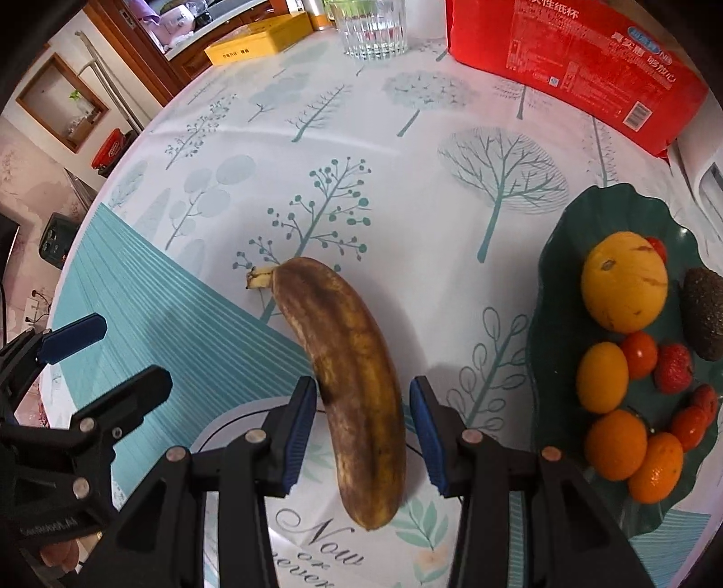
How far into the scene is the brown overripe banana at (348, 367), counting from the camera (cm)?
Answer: 10.9 cm.
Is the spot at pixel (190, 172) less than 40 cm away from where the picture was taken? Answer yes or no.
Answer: Yes.
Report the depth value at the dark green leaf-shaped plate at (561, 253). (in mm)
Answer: 114 mm.
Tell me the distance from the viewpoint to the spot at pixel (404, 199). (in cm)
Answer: 16.2 cm.
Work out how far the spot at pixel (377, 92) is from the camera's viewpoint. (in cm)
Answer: 19.5 cm.
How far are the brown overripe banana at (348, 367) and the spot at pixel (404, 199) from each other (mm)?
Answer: 111 mm.
